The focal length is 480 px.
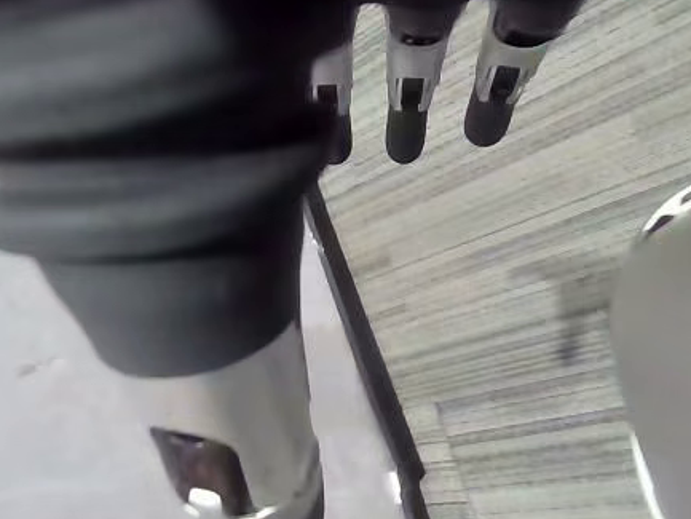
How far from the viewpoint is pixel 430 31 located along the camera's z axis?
13.9 cm

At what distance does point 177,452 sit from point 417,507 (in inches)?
27.49

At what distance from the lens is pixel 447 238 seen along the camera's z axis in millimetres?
653

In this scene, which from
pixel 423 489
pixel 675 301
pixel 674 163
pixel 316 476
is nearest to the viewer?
pixel 316 476

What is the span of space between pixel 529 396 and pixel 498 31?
0.57 meters

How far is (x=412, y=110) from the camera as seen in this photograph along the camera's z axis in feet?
0.59

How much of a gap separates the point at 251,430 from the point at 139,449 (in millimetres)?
367

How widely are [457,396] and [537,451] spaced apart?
0.381 ft

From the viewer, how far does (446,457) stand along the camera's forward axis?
0.67 meters

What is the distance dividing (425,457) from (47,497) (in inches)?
19.98

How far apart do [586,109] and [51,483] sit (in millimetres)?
631

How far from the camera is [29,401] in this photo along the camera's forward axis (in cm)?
31.9

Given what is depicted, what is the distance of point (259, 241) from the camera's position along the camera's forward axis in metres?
0.06

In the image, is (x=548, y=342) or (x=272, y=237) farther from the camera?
(x=548, y=342)

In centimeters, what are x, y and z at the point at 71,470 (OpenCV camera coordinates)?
(-19.3, 14.8, 32.6)

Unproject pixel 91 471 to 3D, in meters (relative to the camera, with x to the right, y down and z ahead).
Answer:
(-0.184, 0.154, 0.337)

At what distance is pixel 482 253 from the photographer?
63.0cm

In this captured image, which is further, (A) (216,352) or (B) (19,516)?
(B) (19,516)

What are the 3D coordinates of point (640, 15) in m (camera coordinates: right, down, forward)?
(0.322, -0.267, 0.538)

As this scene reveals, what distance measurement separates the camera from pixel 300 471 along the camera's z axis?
0.07 metres

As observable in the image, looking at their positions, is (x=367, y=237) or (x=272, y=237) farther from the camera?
(x=367, y=237)

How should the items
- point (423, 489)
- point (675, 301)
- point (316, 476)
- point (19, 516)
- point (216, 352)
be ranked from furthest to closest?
1. point (423, 489)
2. point (19, 516)
3. point (675, 301)
4. point (316, 476)
5. point (216, 352)

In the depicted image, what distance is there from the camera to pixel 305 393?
0.242 feet
